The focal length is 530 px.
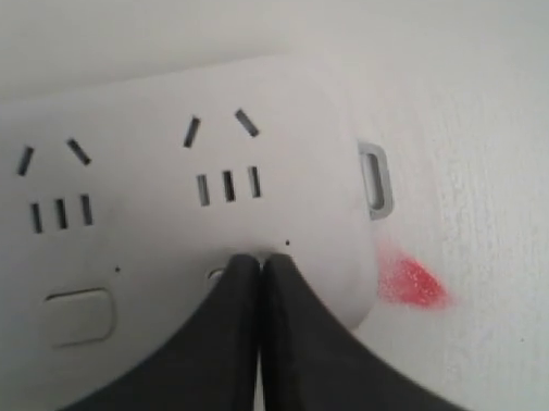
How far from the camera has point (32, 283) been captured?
0.135m

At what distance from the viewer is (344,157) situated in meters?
0.137

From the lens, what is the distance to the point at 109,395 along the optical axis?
2.50 inches

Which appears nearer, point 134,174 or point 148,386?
point 148,386

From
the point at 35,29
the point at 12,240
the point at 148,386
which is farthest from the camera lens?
the point at 35,29

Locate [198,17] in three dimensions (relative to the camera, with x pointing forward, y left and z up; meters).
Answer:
(0.157, 0.023, 0.056)

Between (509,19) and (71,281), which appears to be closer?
(71,281)

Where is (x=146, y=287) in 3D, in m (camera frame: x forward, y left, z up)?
(0.136, 0.032, -0.021)

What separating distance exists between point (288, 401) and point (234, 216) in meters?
0.075

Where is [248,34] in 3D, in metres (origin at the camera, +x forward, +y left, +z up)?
(0.157, 0.008, 0.051)

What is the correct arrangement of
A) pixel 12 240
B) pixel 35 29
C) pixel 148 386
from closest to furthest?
pixel 148 386 → pixel 12 240 → pixel 35 29

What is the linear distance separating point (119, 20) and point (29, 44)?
0.091ft

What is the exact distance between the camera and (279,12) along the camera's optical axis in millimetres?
157

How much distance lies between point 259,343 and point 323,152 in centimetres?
5.2

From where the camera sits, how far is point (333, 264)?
138 millimetres

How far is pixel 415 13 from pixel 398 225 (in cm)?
6.3

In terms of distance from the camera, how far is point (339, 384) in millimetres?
68

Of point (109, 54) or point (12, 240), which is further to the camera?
point (109, 54)

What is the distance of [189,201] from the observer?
0.135 metres

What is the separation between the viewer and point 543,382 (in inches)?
6.50

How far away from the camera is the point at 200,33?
15.7 centimetres

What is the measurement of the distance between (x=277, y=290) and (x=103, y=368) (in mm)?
63

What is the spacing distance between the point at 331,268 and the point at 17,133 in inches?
3.41
